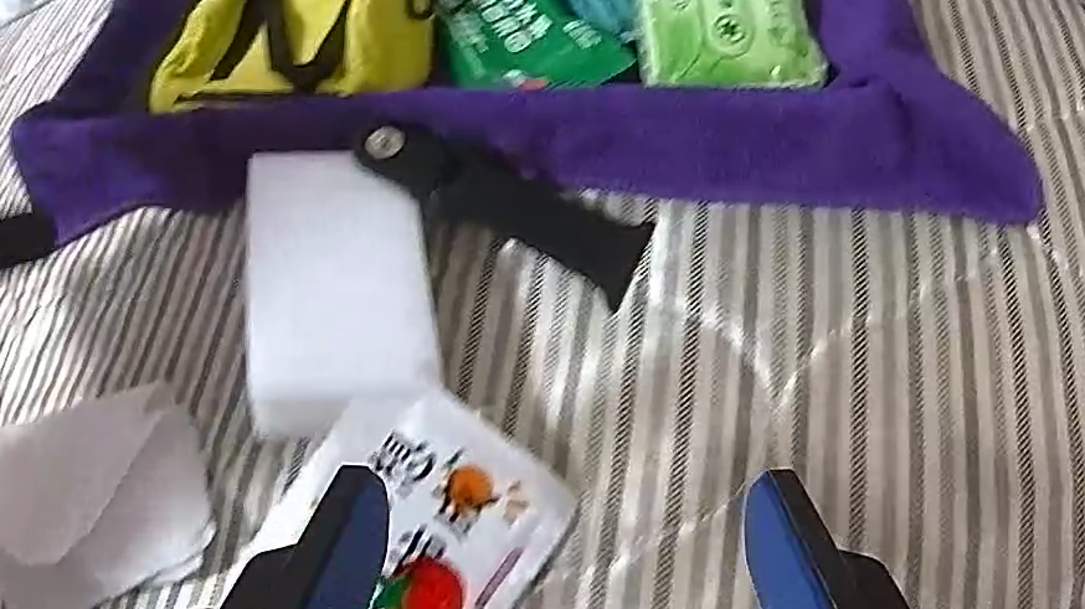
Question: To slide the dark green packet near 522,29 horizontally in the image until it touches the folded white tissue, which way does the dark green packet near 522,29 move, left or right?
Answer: Left

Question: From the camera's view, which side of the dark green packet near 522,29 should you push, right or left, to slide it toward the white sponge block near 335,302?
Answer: Right

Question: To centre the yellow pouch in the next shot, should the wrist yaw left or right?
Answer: Left

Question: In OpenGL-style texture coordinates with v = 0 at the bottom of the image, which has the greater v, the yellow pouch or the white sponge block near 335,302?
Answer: The yellow pouch

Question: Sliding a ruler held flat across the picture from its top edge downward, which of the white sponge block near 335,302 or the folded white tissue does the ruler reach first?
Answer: The white sponge block

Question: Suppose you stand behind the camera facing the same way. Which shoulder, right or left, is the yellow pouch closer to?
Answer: Left

